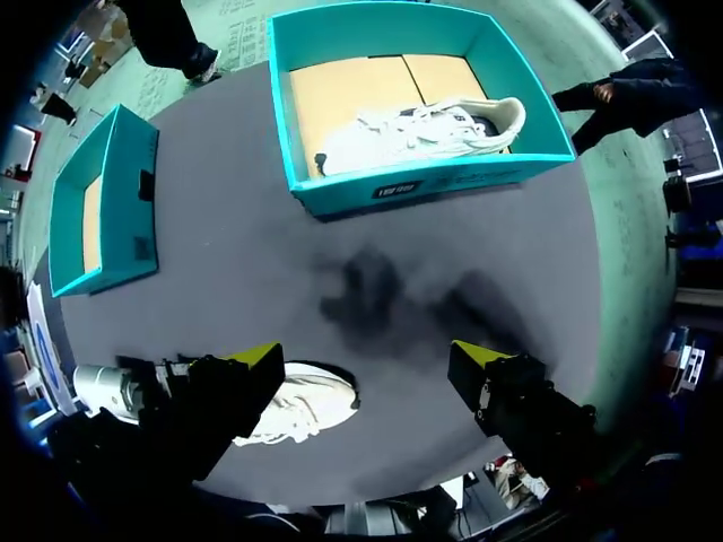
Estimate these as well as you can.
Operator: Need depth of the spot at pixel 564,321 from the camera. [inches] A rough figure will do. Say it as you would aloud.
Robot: fourteen inches
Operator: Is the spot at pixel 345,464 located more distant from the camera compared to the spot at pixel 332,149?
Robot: yes
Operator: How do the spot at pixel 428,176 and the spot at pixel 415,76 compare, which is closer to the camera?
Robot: the spot at pixel 428,176
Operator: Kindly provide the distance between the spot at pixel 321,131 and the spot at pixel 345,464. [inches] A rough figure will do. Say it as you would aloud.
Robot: twenty-three inches
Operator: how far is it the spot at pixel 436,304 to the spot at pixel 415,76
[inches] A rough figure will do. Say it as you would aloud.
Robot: sixteen inches
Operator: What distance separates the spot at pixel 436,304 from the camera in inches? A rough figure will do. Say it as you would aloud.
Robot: fourteen inches
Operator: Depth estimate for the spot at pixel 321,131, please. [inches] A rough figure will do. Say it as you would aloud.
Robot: thirteen inches
